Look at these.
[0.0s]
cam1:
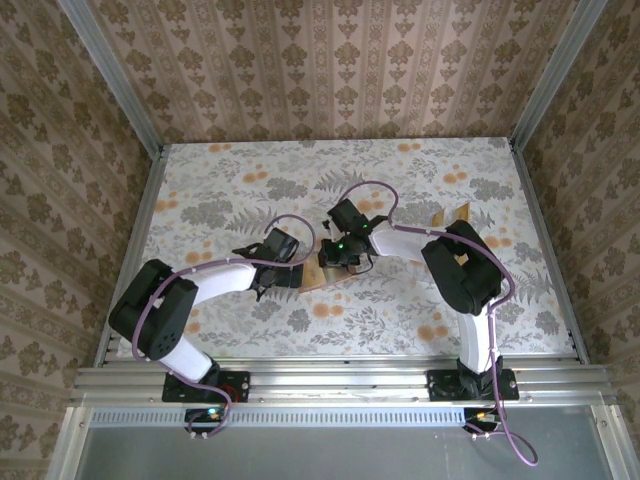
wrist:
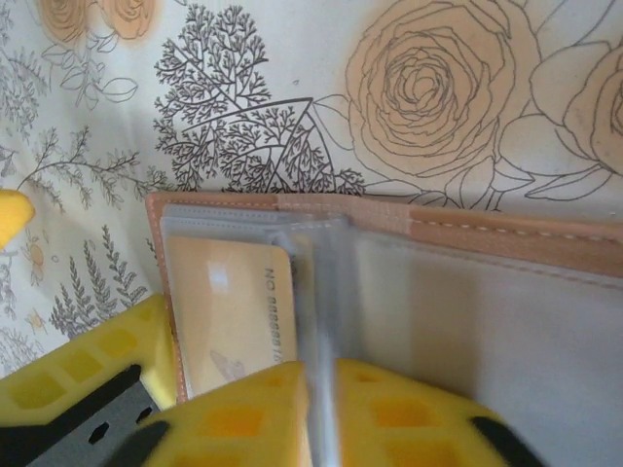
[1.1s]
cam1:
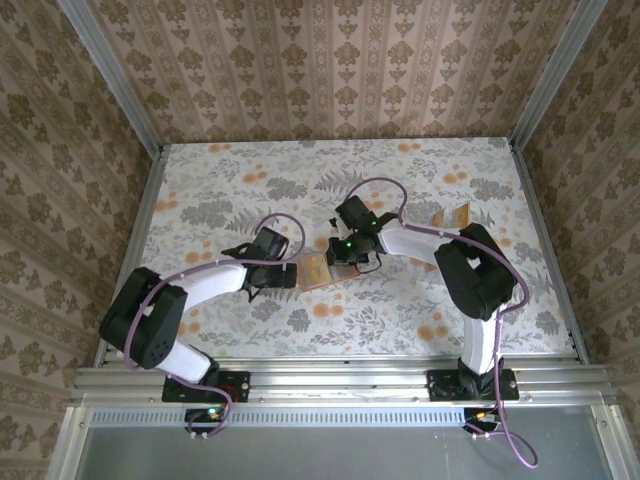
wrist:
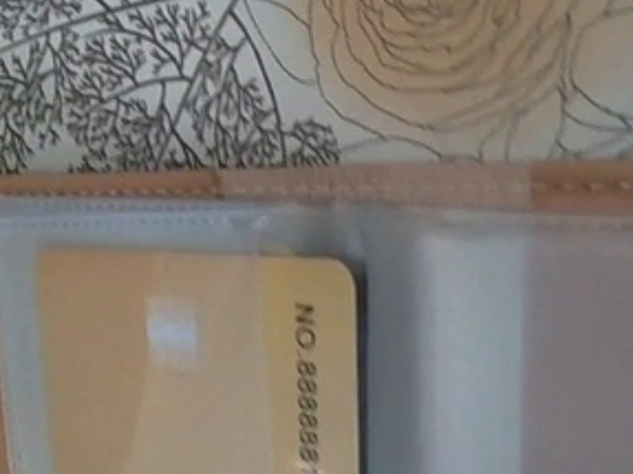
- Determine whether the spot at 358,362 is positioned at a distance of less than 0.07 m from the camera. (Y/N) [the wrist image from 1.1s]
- N
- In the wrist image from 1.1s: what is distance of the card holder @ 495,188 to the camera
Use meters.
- 0.104 m
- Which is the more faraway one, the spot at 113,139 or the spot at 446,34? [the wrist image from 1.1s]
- the spot at 113,139
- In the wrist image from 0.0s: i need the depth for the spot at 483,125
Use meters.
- 0.078 m
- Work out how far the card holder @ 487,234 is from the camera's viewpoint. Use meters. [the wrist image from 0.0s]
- 0.079 m
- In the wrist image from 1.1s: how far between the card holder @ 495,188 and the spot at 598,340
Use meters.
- 0.022 m
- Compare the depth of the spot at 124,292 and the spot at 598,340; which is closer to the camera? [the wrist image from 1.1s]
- the spot at 598,340
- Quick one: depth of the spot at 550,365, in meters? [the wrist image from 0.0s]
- 0.076 m
